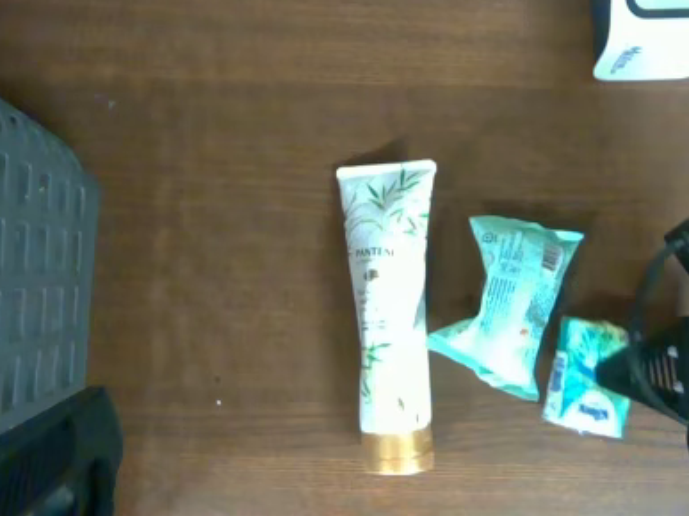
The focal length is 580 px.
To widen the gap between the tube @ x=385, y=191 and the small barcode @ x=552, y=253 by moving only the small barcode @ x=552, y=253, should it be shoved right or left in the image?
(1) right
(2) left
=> 1
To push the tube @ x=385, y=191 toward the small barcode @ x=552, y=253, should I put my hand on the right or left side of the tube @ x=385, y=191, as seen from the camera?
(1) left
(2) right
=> 1
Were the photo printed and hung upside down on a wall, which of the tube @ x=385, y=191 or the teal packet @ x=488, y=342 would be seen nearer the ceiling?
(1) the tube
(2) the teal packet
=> 2
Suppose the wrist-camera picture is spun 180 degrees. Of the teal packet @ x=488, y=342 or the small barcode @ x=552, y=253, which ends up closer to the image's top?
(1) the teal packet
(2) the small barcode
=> 1
